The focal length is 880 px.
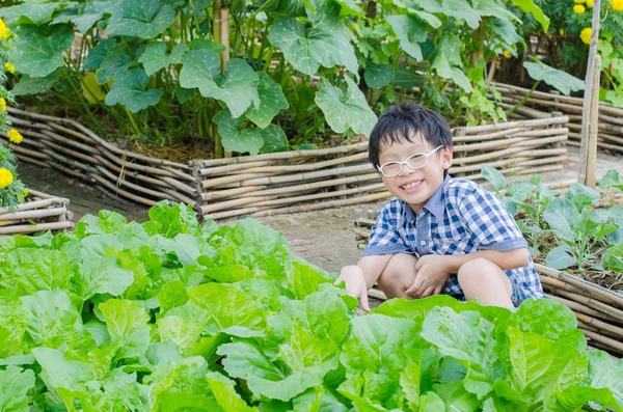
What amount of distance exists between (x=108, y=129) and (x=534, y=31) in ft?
11.5

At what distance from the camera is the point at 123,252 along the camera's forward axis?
5.67 ft

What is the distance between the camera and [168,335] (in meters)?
1.41

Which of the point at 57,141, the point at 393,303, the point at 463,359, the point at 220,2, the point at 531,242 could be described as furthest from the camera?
the point at 57,141

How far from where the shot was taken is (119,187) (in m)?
4.82

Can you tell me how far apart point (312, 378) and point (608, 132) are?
17.8 feet

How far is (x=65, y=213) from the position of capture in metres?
3.48

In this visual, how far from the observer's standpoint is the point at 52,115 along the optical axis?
5648mm

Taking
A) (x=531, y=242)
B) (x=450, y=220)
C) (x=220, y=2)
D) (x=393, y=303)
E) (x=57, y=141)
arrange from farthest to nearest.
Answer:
1. (x=57, y=141)
2. (x=220, y=2)
3. (x=531, y=242)
4. (x=450, y=220)
5. (x=393, y=303)

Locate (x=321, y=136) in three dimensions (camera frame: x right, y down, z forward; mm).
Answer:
(59, -413, 5195)

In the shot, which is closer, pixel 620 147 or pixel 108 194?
pixel 108 194

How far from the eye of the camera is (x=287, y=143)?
185 inches

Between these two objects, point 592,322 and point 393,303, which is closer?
point 393,303

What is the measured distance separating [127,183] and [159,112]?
55 centimetres

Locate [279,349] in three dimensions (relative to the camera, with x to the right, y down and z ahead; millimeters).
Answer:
(-47, 211, 1289)

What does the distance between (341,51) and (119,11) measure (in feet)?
3.71

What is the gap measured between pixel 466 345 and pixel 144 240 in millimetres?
967

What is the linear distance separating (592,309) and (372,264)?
28.6 inches

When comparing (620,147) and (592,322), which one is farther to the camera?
(620,147)

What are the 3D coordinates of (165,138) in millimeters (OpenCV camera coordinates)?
(-834, -386, 5000)

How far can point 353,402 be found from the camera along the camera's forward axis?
117 centimetres

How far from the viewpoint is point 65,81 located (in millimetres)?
5527

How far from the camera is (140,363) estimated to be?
1.38 m
